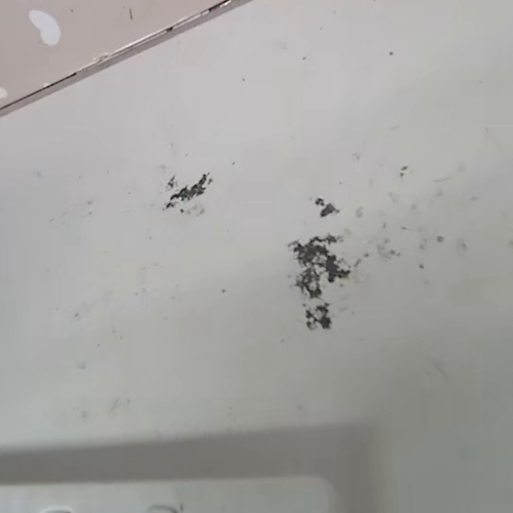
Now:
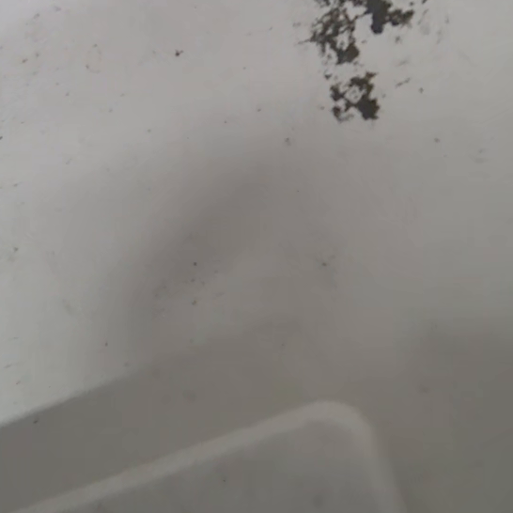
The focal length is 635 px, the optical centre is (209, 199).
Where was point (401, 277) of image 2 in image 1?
[340, 413]
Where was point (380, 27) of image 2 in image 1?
[332, 279]
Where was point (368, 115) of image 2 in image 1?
[325, 326]
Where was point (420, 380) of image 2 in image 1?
[348, 469]
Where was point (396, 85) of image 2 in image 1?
[340, 310]
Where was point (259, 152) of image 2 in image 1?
[267, 346]
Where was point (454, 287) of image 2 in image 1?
[367, 419]
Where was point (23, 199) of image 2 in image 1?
[133, 372]
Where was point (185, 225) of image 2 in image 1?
[225, 386]
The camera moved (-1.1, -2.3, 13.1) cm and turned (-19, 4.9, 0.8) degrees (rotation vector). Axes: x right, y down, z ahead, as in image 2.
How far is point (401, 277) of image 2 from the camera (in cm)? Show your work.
Match in image 1: (340, 413)
Lens distortion: small, but non-square pixels can throw off triangulation
Estimated depth ≈ 13.6 cm
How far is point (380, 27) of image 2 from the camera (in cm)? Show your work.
Match in image 1: (332, 279)
Lens distortion: small, but non-square pixels can throw off triangulation
Estimated depth ≈ 15.6 cm
